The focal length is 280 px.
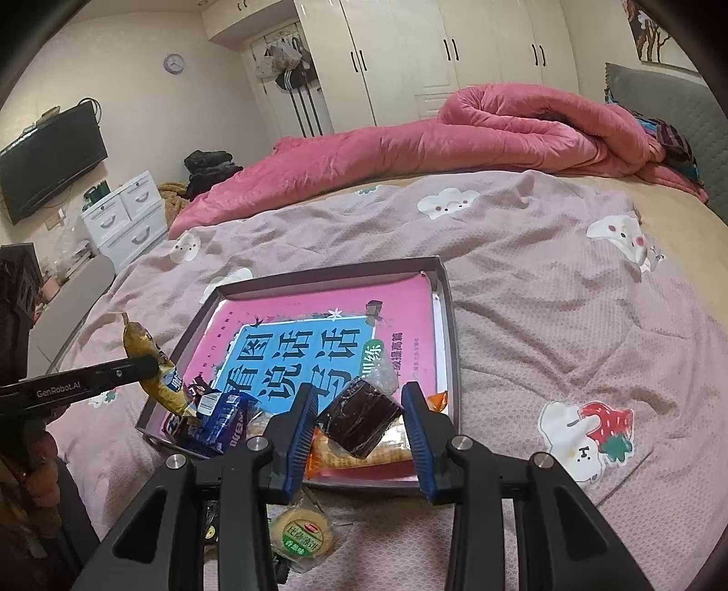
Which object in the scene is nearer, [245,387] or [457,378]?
[457,378]

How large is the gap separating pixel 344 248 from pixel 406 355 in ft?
0.63

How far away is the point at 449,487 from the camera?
0.203 ft

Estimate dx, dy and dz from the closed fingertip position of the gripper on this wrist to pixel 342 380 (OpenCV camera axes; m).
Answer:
(-0.017, 0.017, 0.106)

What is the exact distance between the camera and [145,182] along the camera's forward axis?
1.12 m

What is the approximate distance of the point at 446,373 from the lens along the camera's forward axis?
210mm

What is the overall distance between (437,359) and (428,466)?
0.522ft

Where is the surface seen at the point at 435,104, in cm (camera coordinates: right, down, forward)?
(63.8, -183.6, 181.6)

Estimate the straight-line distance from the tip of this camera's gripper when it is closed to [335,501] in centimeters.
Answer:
9.5

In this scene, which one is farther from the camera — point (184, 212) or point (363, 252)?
point (184, 212)

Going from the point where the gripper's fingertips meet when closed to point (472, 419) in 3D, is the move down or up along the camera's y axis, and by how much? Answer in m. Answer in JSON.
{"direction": "down", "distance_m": 0.037}

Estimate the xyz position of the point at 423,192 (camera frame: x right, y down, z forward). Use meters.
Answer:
(0.103, -0.205, 0.418)

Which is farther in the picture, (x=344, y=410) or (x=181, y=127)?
(x=181, y=127)

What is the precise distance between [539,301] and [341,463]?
214 mm

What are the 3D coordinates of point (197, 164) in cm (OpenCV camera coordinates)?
(-128.3, -120.9, 167.1)

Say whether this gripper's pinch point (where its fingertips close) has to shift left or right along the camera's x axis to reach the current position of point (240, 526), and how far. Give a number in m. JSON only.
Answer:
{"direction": "left", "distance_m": 0.027}

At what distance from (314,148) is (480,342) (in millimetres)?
780

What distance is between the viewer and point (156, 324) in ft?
1.20

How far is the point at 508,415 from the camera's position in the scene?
0.570ft

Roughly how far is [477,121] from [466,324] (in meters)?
0.77

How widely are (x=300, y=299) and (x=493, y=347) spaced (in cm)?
22.2

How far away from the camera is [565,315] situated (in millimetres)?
208

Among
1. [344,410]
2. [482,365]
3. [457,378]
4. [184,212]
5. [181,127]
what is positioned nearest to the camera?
[344,410]

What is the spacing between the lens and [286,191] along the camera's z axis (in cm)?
63.1

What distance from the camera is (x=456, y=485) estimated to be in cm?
6.2

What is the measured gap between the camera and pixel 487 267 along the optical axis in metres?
0.27

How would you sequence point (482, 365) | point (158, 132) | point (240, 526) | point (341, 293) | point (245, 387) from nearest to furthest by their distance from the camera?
1. point (240, 526)
2. point (482, 365)
3. point (245, 387)
4. point (341, 293)
5. point (158, 132)
